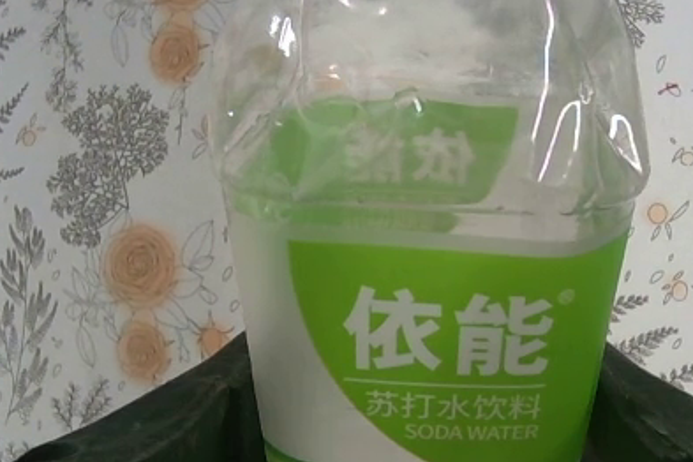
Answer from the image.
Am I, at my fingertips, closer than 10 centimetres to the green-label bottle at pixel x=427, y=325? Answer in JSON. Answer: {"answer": true}
